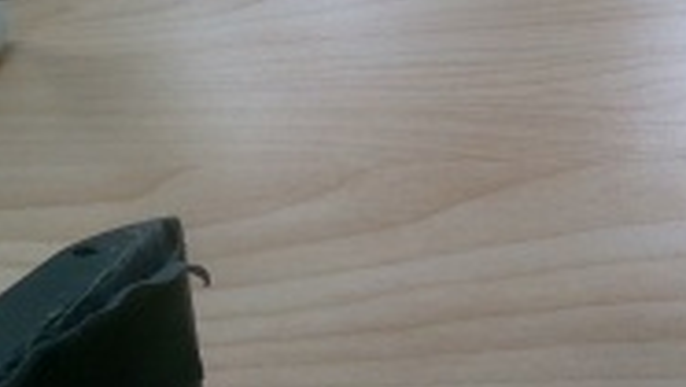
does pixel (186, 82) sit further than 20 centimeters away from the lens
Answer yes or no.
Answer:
yes
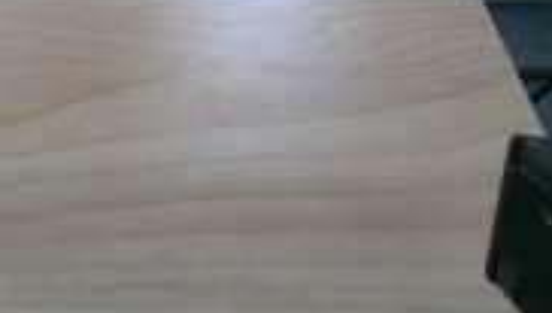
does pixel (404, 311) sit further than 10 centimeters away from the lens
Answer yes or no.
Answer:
yes
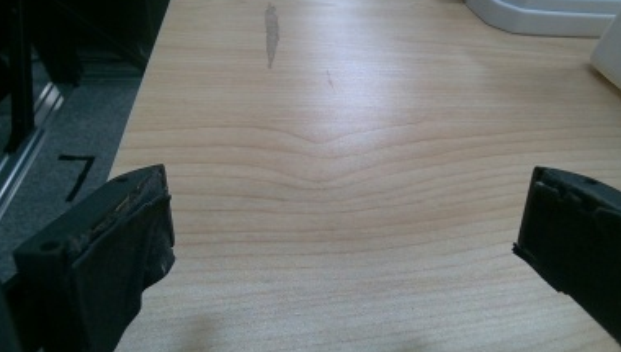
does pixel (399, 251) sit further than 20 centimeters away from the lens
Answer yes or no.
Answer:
no
